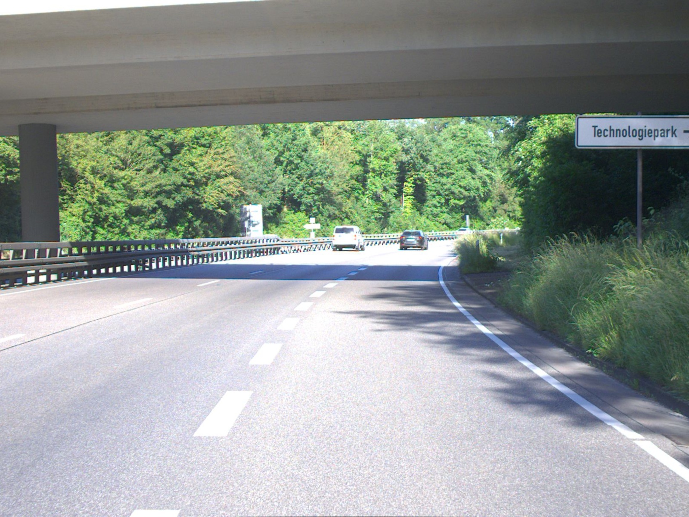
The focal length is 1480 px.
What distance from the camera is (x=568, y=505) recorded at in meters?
8.48

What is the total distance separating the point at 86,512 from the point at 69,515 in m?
0.10

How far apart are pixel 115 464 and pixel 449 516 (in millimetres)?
2690

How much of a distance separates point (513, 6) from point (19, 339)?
1578 centimetres

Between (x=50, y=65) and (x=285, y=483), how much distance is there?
2731cm

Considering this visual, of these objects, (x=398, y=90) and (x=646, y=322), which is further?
(x=398, y=90)

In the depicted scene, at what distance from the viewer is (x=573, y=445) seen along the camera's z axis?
10802 millimetres

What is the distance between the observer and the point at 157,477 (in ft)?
30.4

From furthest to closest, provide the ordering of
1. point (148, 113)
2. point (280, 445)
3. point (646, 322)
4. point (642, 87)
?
1. point (148, 113)
2. point (642, 87)
3. point (646, 322)
4. point (280, 445)

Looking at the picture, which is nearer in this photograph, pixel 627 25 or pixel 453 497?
pixel 453 497

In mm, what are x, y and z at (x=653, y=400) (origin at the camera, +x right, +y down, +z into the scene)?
(2923, 1336, 13951)

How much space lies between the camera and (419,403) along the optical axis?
13345 mm

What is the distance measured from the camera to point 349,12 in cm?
3261

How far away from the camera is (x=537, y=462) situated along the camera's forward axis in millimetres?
9997

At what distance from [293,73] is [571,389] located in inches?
899

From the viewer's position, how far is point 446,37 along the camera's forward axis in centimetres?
3321

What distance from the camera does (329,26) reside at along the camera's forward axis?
33505mm

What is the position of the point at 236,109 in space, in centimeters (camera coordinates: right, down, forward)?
(-329, -450, 4490)

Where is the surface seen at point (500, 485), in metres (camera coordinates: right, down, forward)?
(0.96, 1.39, 9.12)

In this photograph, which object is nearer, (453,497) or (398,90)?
(453,497)

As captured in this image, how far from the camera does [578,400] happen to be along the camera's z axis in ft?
45.1

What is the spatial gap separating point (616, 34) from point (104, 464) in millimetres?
25010

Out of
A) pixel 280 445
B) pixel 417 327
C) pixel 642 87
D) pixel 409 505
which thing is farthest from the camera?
pixel 642 87
